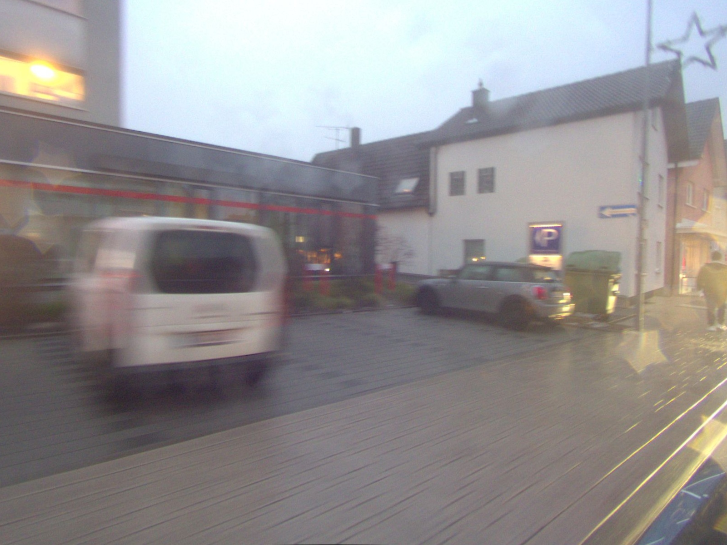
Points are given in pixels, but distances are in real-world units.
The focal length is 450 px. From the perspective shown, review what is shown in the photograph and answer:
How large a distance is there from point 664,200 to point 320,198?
1568 cm

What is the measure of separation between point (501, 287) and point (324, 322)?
4008 mm

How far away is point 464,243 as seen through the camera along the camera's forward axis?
19.1 m

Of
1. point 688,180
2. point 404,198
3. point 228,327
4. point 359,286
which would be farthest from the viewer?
point 688,180

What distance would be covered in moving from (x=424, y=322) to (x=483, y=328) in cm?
124

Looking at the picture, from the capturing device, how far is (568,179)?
54.0ft

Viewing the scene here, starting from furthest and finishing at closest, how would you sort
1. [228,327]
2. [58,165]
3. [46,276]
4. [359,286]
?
[359,286]
[58,165]
[46,276]
[228,327]

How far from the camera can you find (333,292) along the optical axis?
13.0m

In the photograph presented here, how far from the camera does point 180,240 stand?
4109mm

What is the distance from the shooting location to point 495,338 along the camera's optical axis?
28.2 ft

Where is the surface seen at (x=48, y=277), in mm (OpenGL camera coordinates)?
(-5400, -81, -7410)

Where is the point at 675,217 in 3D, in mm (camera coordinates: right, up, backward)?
(16485, 2830, -25063)

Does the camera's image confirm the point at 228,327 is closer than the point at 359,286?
Yes

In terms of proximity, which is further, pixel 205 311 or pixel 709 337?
pixel 709 337

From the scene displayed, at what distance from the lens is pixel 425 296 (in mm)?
11860

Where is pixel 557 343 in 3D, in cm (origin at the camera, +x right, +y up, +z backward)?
(356, -125, -860)

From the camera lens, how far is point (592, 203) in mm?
16024

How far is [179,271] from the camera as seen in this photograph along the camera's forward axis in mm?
4039

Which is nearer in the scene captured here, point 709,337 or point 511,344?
point 511,344

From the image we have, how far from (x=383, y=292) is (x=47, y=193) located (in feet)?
30.1

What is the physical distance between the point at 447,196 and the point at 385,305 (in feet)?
28.1

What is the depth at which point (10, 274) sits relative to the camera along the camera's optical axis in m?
6.92

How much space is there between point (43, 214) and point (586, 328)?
43.0ft
